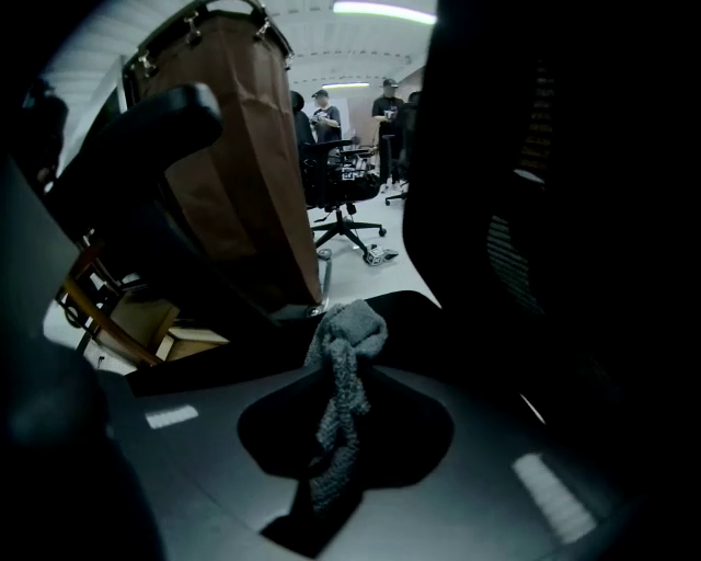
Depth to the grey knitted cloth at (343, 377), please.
I'd estimate 9.0cm.
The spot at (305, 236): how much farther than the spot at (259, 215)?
The spot at (305, 236) is 17.8cm farther back.
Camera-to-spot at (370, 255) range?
I'd say 103.5cm.
